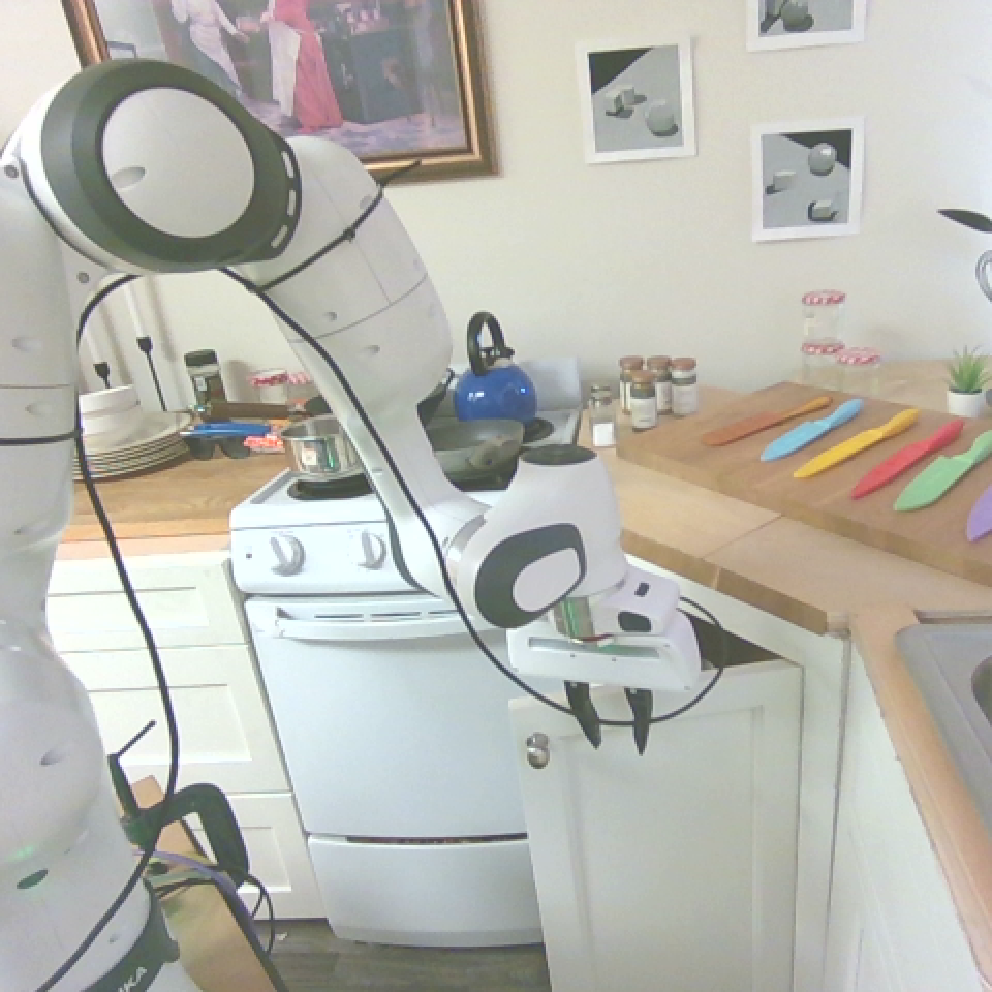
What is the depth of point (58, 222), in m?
0.430
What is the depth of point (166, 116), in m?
0.381
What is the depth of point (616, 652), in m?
0.795
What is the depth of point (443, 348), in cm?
56.9
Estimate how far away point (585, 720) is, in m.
0.867
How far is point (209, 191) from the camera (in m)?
0.397
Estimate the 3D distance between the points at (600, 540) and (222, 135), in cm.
44.1
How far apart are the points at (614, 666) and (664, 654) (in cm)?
5.9
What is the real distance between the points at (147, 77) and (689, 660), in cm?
60.9
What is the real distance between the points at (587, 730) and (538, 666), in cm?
9.5
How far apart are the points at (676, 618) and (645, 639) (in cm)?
3.6
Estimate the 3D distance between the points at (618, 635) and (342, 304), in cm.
40.4
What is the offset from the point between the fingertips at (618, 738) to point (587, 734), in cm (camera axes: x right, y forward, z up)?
-3.4, 0.0, 0.5
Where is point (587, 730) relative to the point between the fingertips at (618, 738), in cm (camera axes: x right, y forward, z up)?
-3.4, -0.4, 1.0
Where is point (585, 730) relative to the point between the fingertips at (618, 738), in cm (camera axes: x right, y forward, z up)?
-3.6, -0.2, 1.0
